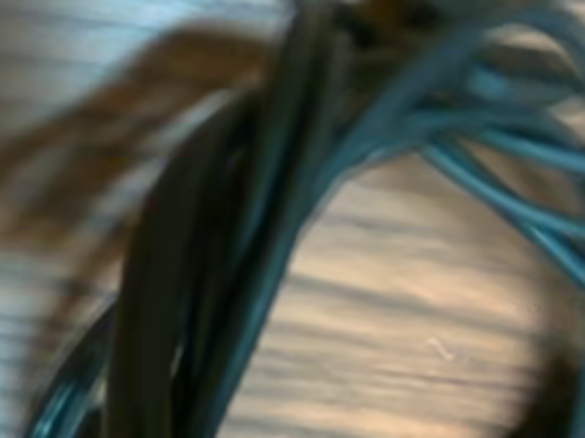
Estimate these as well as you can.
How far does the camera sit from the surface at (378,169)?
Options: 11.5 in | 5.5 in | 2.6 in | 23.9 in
5.5 in

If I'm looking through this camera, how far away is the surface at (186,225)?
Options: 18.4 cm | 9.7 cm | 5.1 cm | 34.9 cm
9.7 cm

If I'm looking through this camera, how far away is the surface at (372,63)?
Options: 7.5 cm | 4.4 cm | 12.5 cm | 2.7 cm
12.5 cm

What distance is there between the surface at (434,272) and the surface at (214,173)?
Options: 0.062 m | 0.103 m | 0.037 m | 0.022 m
0.062 m

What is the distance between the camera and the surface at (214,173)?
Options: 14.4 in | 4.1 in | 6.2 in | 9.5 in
4.1 in

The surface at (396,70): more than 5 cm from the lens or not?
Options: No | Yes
Yes

